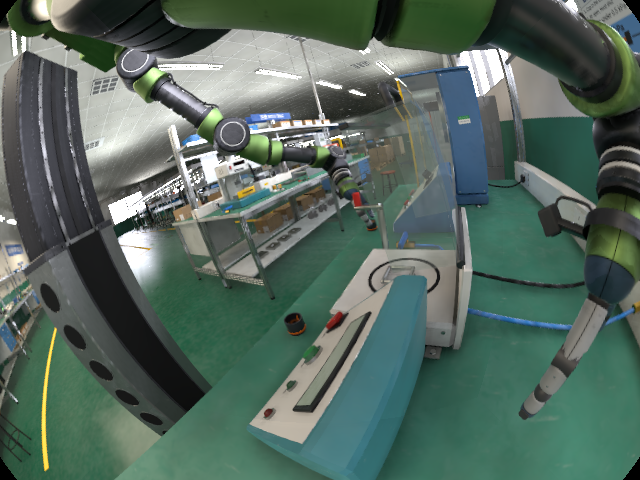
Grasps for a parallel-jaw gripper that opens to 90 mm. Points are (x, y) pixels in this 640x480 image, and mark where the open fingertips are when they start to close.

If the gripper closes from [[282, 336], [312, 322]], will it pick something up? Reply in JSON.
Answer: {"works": true}

